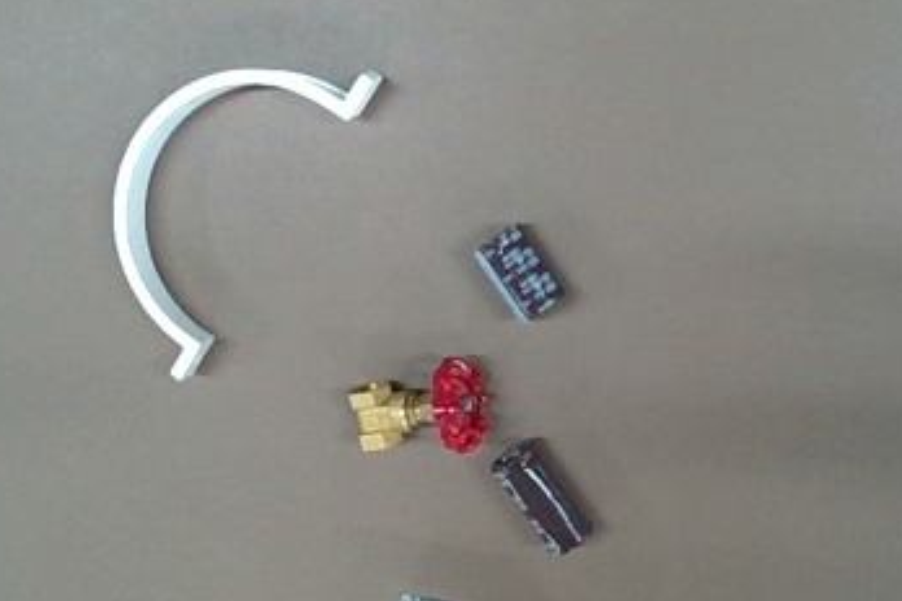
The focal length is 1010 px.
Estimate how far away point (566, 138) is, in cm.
54.1
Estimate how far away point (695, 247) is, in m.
0.546
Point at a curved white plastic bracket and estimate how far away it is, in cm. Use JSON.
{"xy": [195, 94], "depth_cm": 53.2}
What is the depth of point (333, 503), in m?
0.588
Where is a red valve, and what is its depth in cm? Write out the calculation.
Location: (460, 379)
Edges: (460, 358), (460, 452)
Apparent span = 452 - 358 = 94 px
Real span ≈ 5.0 cm
Depth = focal length * real span / apparent span = 1010 * 5.0 / 94 = 53.7 cm
